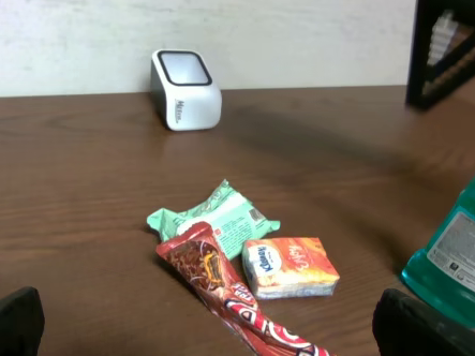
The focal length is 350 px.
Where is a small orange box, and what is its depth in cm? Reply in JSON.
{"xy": [291, 270], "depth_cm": 29.5}
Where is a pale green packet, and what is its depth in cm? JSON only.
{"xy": [238, 222], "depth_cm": 33.3}
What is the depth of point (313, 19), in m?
0.692
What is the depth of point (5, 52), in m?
0.506
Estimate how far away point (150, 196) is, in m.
0.393
